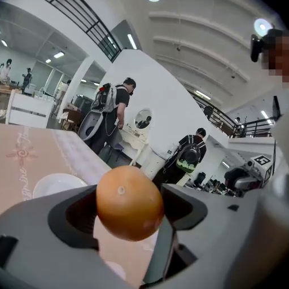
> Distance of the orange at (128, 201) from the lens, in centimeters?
about 5 centimeters
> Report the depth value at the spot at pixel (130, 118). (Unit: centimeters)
about 247 centimeters
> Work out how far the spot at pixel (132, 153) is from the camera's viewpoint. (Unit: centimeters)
about 241 centimeters
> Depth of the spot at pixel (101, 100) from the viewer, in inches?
about 39 inches
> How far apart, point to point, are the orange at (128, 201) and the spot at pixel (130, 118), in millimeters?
about 2583 millimeters
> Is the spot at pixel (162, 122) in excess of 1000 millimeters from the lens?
yes
